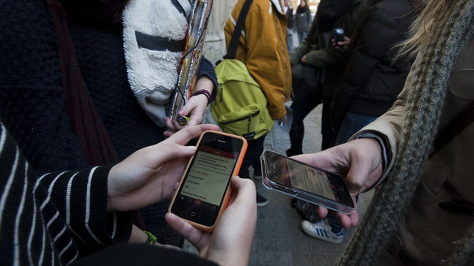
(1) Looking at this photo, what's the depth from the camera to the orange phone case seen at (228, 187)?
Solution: Approx. 35.5 cm
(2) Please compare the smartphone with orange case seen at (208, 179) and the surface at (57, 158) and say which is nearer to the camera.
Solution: The surface at (57, 158)
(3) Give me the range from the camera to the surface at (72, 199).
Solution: Approx. 29.8 cm
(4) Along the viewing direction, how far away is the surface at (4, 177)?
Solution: Approx. 17.9 cm
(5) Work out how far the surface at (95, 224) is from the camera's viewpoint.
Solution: Approx. 30.6 cm
